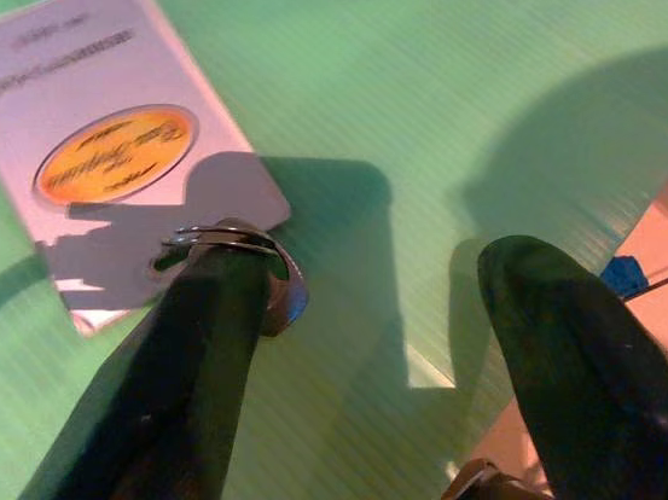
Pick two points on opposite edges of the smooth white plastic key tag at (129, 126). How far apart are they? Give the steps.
True size ≈ 5.5 cm
Edges: (6, 191), (210, 85)
Size in the image = √((210 - 6)² + (191 - 85)²) = 230 px
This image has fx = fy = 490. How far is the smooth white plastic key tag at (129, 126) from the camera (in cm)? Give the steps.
Depth = focal length × true size / size in the image = 490 × 5.5 / 230 = 11.7 cm
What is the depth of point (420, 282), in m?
0.12
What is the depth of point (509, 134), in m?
0.14
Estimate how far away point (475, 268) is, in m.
0.12
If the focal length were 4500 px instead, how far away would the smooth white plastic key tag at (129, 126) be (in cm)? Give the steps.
Depth = focal length × true size / size in the image = 4500 × 5.5 / 230 = 107.6 cm
